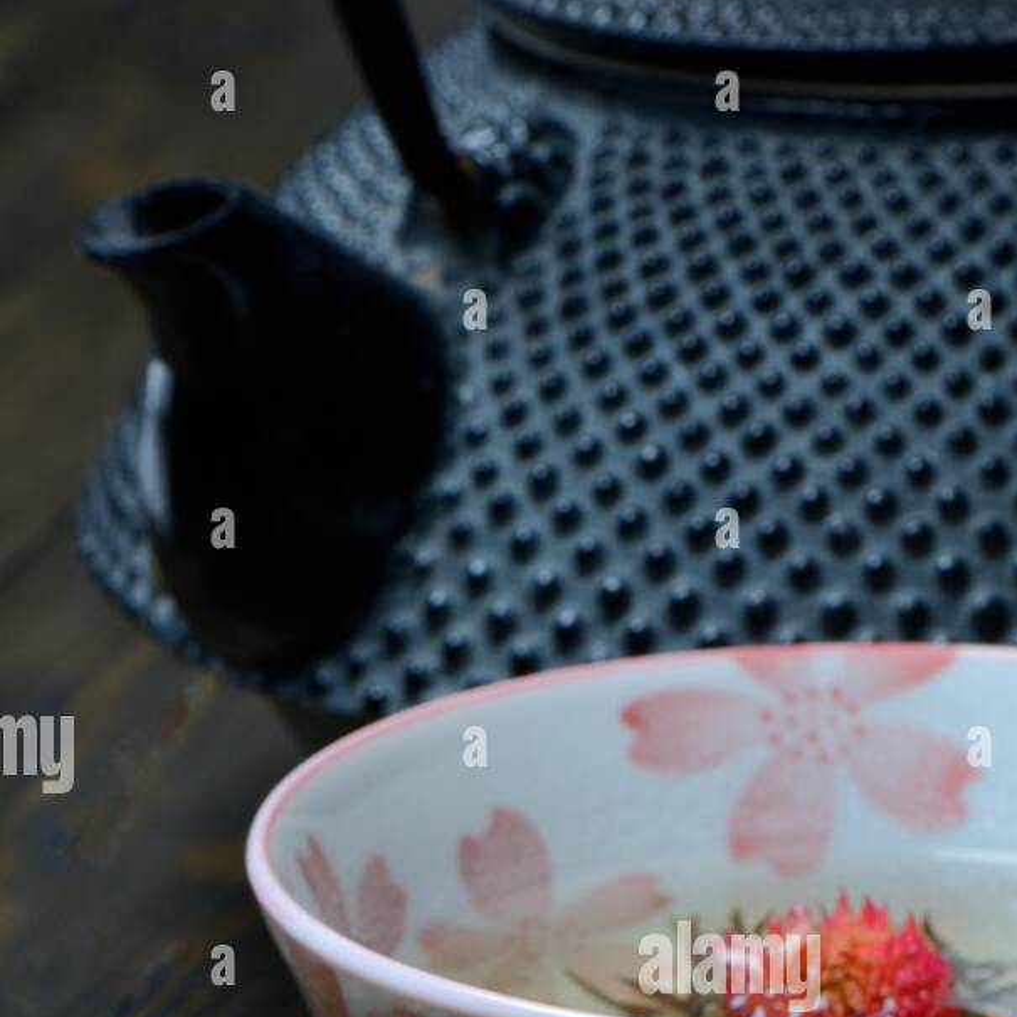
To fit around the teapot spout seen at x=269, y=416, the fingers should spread 4 cm.
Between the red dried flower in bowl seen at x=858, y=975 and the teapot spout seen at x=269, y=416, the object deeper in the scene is the teapot spout.
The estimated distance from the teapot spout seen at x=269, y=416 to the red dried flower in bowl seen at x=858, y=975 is 13 cm.
